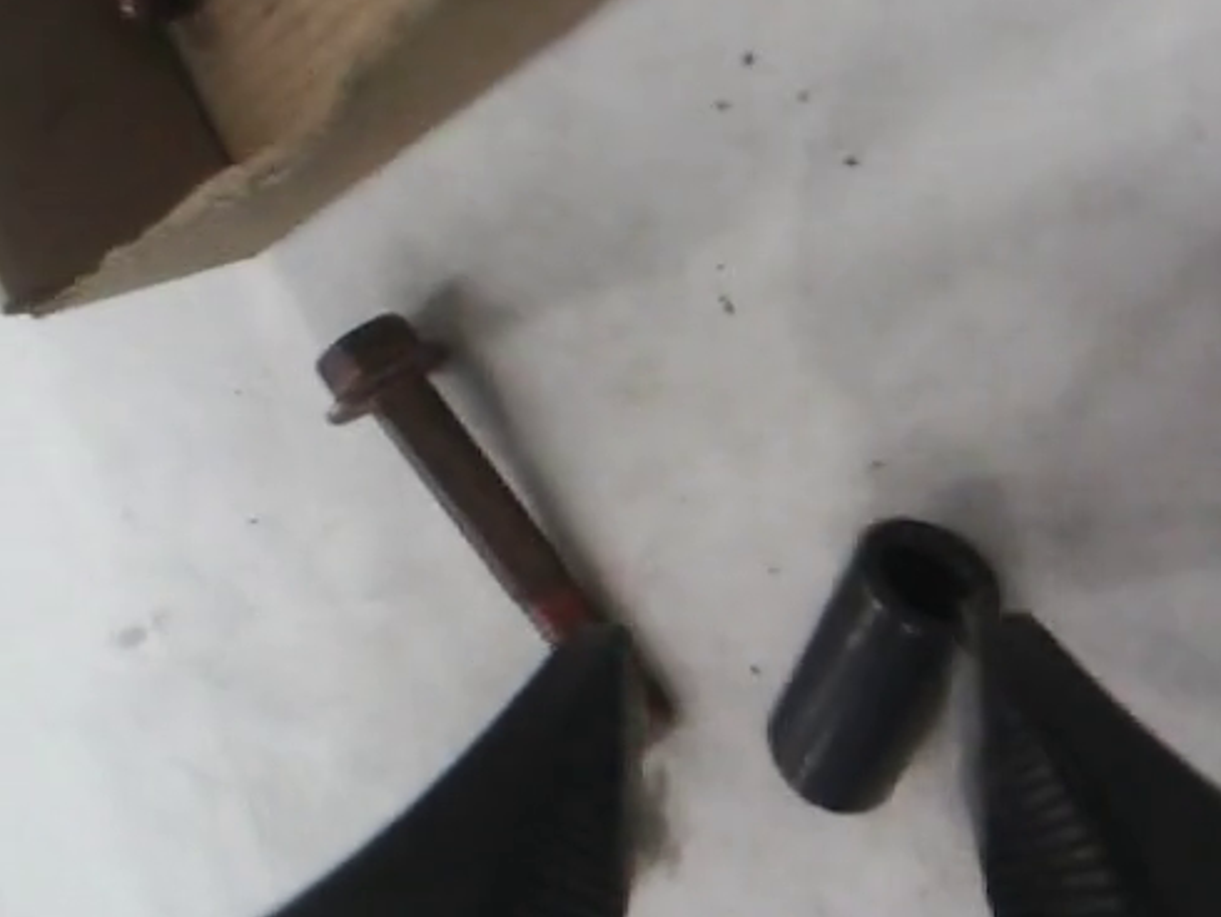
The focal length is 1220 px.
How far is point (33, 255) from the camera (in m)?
0.18
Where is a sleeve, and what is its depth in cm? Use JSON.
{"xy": [873, 659], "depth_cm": 13.7}
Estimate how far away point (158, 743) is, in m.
0.31
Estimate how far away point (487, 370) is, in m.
0.19
